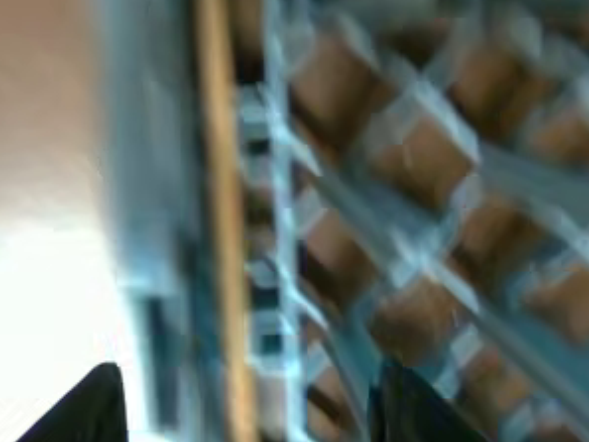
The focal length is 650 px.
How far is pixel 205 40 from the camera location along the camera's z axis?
18.9cm

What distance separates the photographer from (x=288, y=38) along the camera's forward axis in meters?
0.196

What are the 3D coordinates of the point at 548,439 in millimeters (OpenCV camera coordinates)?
(97, 84, 262)

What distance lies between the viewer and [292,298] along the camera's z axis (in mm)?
219

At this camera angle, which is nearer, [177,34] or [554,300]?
[177,34]

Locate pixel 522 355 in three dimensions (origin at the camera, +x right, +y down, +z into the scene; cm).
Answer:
(6.8, 4.0, 20.3)

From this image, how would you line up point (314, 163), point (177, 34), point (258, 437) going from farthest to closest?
point (258, 437) > point (314, 163) > point (177, 34)

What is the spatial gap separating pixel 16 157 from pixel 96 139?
27 mm

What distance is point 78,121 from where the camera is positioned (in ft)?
0.677

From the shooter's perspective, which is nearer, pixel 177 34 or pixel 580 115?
pixel 177 34

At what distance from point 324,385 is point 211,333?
5.3cm

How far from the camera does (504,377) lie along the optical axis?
253 millimetres

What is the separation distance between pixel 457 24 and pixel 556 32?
3.4 cm

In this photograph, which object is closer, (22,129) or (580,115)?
(22,129)

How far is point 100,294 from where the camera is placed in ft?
0.733

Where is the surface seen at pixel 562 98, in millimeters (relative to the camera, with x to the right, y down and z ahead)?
(89, -42, 221)

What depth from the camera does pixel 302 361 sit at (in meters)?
0.226

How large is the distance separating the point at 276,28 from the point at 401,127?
55 millimetres

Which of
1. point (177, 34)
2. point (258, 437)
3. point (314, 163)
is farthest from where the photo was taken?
point (258, 437)

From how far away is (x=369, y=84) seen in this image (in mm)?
213

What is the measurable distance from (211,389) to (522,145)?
13.4cm

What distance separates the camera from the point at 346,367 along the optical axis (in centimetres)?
22.6

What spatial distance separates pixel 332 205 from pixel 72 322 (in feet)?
0.329
